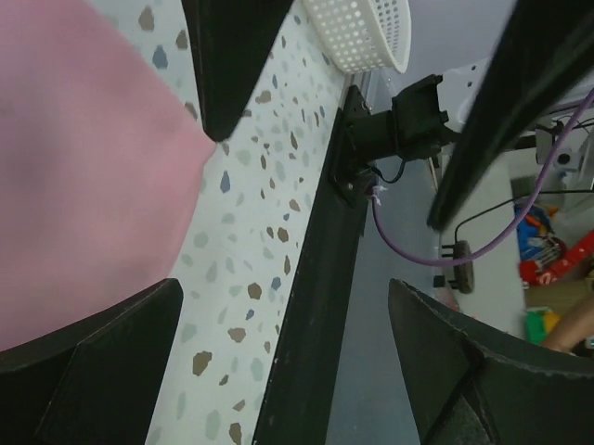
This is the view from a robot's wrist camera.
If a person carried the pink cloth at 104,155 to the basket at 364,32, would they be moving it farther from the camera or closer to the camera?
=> Farther
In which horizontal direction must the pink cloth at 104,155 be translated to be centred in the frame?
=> Right
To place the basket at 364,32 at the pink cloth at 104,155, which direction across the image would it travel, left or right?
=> Left
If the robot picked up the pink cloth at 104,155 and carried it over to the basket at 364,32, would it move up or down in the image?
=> Up
